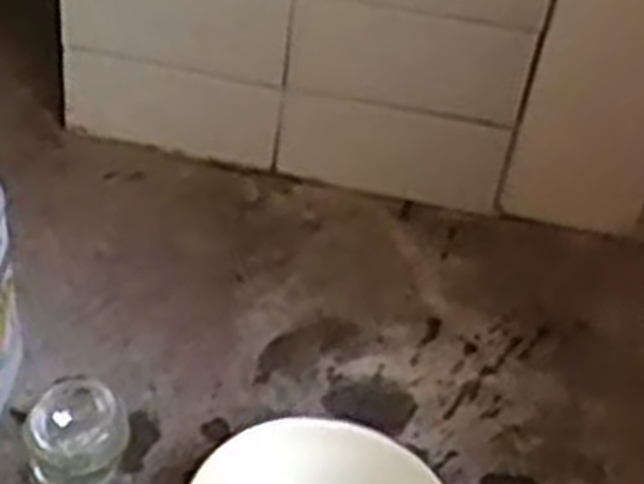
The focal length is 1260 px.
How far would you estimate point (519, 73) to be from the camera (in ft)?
3.385

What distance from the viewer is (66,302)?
103.0 cm

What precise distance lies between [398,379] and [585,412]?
14.6 cm

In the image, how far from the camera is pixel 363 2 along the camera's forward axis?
1007 millimetres

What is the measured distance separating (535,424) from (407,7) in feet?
1.116

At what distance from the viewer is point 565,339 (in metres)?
1.059

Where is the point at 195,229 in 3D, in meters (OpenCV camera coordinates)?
(-0.111, -0.011, 1.094)

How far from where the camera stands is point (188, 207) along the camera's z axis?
1112 millimetres

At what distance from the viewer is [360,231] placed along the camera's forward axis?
1117 mm

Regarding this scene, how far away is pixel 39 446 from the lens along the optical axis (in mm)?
840

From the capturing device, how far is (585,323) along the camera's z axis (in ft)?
3.502

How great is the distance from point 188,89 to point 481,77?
0.256 metres

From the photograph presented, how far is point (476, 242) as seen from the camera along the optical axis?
1.116 m

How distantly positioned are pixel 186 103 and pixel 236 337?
23.5 cm

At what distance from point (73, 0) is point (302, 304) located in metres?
0.320

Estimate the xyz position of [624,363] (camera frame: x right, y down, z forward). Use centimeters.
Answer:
(24.6, 10.0, 105.0)

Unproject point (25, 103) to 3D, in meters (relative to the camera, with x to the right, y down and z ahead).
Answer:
(-0.278, -0.130, 1.165)
